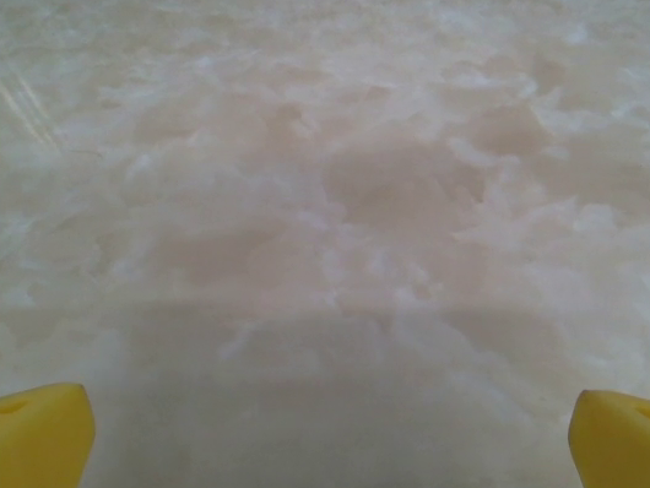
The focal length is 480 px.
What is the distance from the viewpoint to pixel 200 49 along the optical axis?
0.286m

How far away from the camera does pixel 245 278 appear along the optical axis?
0.191m

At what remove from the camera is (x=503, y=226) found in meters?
0.201

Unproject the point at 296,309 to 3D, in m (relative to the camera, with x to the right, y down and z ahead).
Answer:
(-0.011, 0.025, 0.183)

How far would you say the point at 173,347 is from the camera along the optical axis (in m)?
0.176

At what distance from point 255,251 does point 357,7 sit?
19.5 centimetres

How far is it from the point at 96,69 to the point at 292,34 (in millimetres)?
118

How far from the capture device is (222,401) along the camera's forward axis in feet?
0.536

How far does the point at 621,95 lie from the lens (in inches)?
9.70

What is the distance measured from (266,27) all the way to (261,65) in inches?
1.59

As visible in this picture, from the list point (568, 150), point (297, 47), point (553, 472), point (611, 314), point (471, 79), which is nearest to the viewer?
point (553, 472)

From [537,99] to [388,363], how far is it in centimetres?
16.5

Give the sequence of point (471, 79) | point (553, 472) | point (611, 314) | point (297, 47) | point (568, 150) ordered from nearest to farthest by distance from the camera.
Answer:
1. point (553, 472)
2. point (611, 314)
3. point (568, 150)
4. point (471, 79)
5. point (297, 47)

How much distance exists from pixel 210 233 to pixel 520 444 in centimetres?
14.0

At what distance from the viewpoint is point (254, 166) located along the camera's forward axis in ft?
0.747

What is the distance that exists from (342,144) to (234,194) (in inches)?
2.28

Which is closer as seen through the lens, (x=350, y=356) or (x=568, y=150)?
(x=350, y=356)

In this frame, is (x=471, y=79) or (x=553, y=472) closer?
(x=553, y=472)

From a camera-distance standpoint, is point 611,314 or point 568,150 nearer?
point 611,314

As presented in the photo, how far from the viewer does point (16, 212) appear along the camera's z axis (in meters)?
0.217

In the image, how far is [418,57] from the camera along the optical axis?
273 millimetres

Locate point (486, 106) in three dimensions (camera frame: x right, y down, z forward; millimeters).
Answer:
(83, -71, 246)

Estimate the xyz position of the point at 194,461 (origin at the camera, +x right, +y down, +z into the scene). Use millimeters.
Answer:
(-41, 69, 153)
